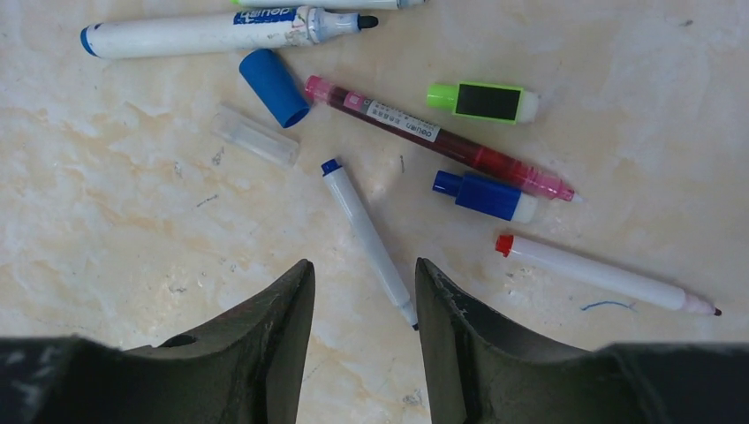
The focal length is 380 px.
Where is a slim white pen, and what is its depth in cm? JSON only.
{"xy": [366, 234], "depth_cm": 17.4}
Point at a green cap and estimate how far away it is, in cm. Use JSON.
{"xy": [481, 102], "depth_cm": 14.1}
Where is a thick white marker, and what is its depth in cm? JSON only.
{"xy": [212, 34], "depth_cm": 15.9}
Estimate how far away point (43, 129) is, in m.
0.209
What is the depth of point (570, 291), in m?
0.161
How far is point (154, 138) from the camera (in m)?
0.193
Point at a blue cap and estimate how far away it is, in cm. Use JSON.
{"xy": [274, 87], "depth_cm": 15.7}
